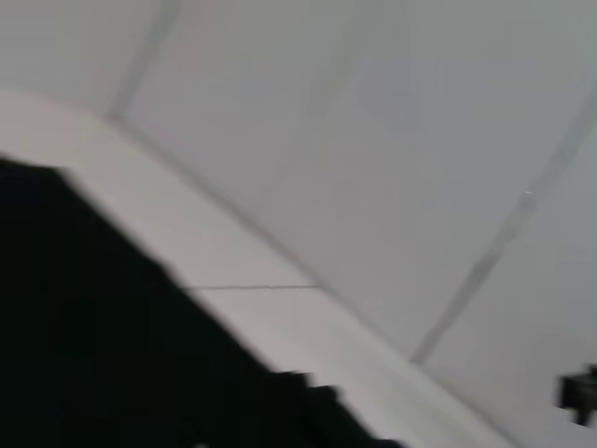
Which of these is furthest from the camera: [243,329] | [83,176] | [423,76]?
[423,76]

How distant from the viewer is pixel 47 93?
97.2 cm

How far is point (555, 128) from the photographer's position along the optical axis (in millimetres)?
799

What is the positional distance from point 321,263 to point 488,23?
1.480ft

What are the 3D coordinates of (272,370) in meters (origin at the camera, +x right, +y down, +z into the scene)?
(-0.019, 0.136, 0.541)

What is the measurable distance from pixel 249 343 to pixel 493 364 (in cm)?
42.7

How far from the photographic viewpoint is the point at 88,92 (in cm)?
109.7

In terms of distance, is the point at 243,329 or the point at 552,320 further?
the point at 552,320

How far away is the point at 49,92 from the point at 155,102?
20.7cm

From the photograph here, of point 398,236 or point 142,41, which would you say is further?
point 142,41

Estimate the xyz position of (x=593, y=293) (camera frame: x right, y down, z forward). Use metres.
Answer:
(0.405, 0.089, 0.772)

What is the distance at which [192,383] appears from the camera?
0.454 metres

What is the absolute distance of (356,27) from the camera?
947 millimetres

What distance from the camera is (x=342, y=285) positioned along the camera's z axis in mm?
942

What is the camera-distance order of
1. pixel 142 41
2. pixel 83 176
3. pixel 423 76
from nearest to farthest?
pixel 83 176
pixel 423 76
pixel 142 41

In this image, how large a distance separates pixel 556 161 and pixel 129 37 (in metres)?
0.791

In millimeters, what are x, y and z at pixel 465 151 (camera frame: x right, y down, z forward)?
(261, -114, 858)

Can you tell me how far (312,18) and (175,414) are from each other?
76.9 cm

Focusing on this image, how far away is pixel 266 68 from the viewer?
1.026 meters

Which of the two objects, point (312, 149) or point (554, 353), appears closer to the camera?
point (554, 353)

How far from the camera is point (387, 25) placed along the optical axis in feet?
3.027

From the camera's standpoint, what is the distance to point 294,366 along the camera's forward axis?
59.1 centimetres

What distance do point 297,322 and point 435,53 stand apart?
18.78 inches
